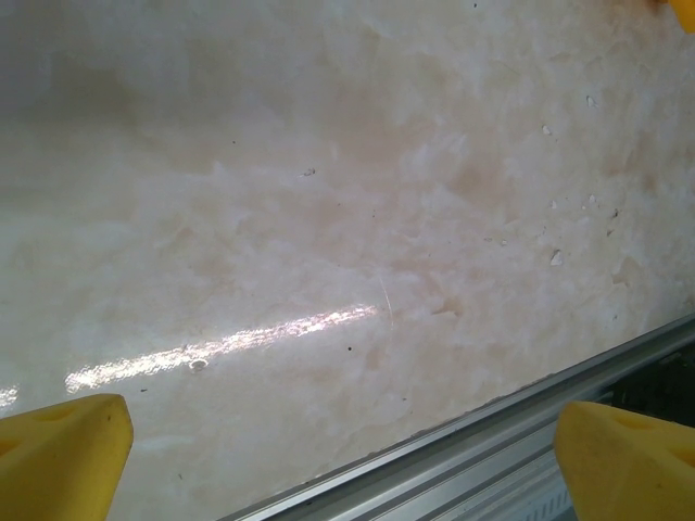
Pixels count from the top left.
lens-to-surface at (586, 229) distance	0.34m
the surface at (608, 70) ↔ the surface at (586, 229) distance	0.12m
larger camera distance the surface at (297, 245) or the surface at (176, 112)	the surface at (297, 245)
